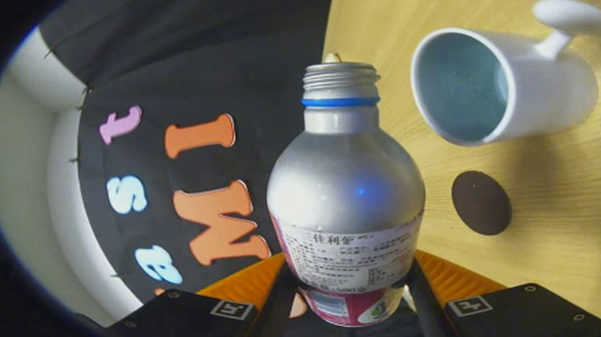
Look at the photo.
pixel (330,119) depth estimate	3.3 in
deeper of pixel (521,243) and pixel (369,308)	pixel (521,243)
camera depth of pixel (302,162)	3.4 in
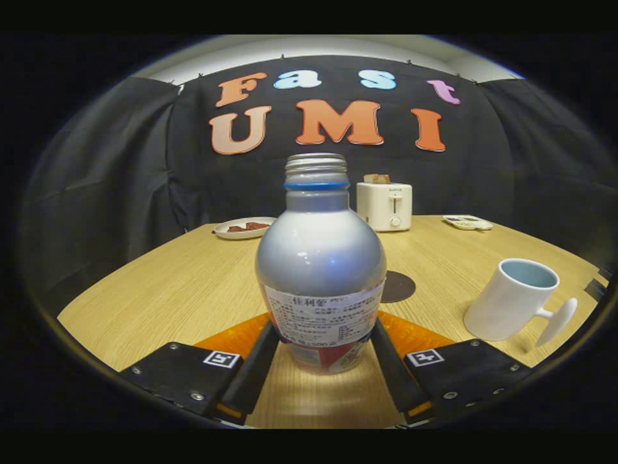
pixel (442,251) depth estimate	12.6 in
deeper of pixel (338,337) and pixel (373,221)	pixel (373,221)
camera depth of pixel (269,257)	3.6 in
